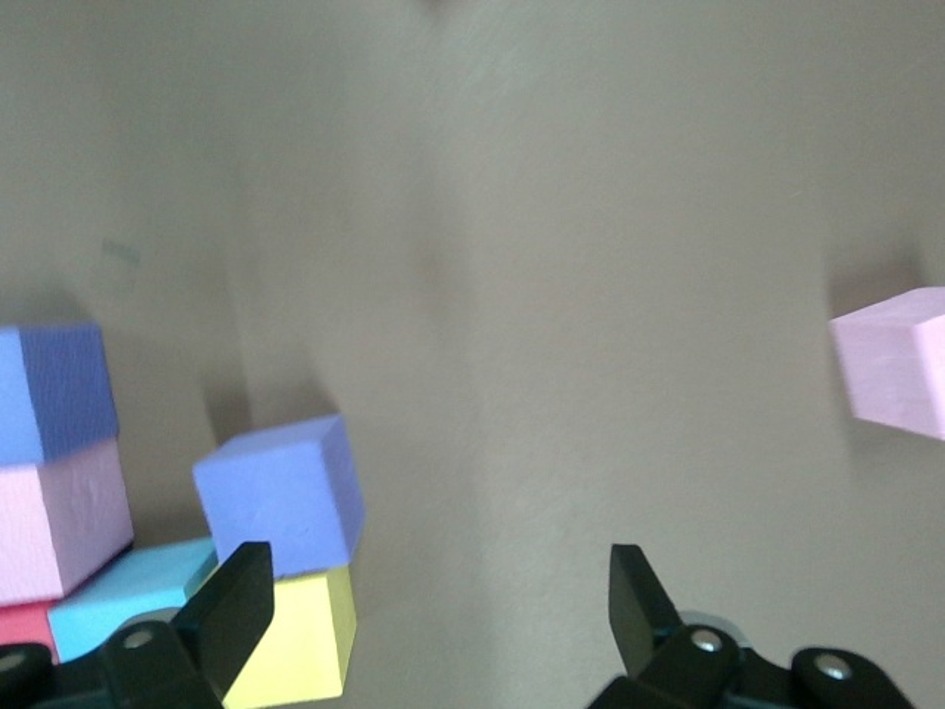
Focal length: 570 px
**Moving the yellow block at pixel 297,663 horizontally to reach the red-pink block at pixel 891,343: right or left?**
right

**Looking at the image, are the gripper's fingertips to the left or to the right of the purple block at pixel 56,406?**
right

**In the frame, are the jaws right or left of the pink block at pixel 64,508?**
right

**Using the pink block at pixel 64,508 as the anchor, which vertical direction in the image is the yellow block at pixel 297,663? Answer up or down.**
down

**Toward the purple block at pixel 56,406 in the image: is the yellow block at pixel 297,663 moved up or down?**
up

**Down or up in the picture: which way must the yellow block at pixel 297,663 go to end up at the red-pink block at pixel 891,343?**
up

